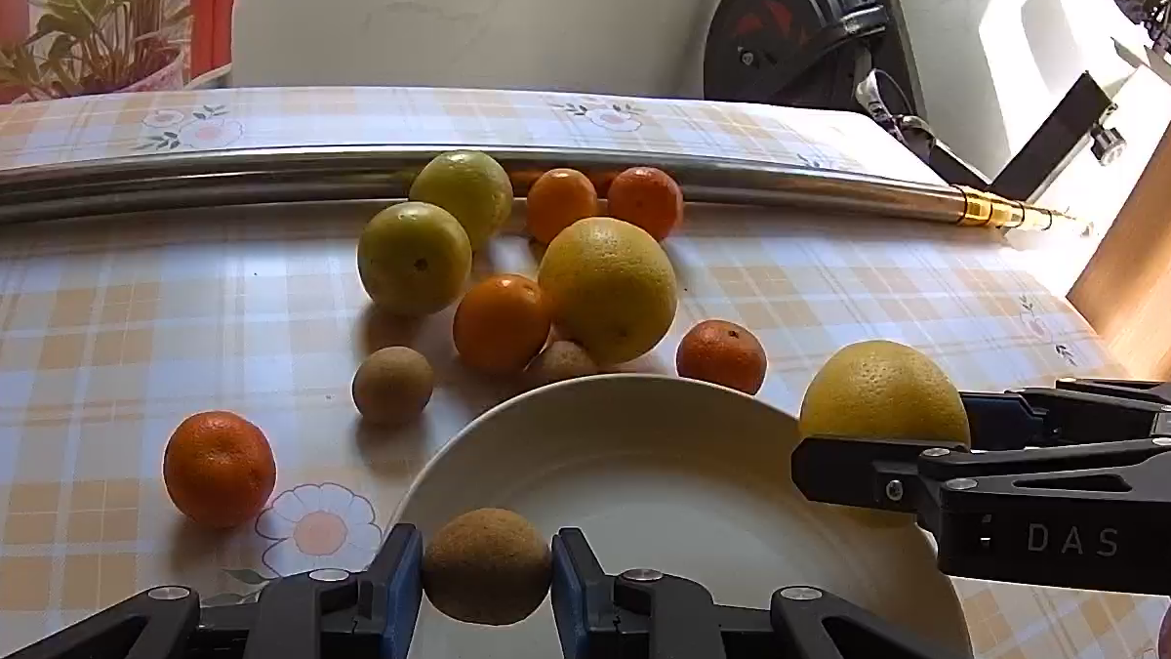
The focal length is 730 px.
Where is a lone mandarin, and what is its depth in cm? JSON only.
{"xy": [221, 470], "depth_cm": 20.4}
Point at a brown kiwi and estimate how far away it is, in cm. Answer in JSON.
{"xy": [487, 565], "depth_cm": 13.8}
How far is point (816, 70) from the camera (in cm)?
111.1
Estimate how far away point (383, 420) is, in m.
0.255
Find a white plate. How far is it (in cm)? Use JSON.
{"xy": [653, 482], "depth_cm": 25.4}
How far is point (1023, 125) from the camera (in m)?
0.977
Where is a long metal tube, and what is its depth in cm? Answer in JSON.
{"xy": [106, 180], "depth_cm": 31.0}
